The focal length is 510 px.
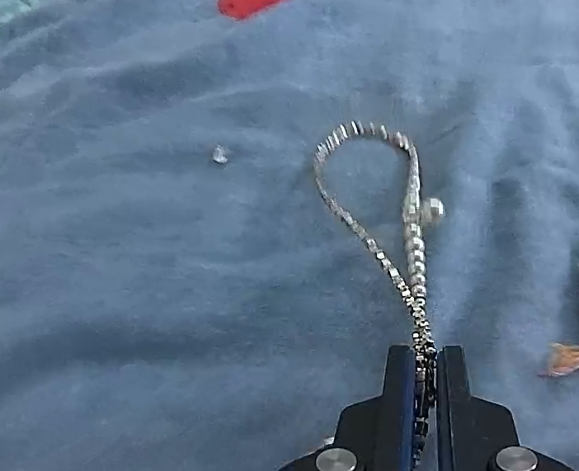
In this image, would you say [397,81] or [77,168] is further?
[397,81]

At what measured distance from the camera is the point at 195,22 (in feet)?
0.81

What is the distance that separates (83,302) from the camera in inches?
6.23

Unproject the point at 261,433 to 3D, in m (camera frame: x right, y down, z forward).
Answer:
(-0.010, 0.054, 0.133)

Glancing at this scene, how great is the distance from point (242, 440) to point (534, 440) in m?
0.08

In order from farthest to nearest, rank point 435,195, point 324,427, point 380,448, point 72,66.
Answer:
point 72,66, point 435,195, point 324,427, point 380,448

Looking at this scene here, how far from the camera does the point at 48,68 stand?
235 mm

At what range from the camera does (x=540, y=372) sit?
0.13 metres

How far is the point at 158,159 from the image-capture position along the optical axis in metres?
0.19

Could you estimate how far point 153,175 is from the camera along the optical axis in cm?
18.9

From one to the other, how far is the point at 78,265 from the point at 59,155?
5.8 centimetres

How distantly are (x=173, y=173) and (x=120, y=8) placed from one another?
0.14m

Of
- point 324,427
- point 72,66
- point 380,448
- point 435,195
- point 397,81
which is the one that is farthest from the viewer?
point 72,66

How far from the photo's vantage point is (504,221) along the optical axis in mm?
166

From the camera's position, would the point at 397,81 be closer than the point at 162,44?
Yes

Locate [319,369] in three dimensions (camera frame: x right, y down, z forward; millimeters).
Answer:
(8, 38, 143)

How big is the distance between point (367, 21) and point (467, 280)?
15.4 centimetres

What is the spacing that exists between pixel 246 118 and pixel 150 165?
43 mm

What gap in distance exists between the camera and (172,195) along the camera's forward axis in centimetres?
18.3

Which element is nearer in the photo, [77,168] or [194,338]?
[194,338]

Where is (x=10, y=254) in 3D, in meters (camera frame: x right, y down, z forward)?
(-0.107, 0.007, 0.171)

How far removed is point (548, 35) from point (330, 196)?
0.554ft

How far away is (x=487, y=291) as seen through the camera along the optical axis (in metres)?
0.15
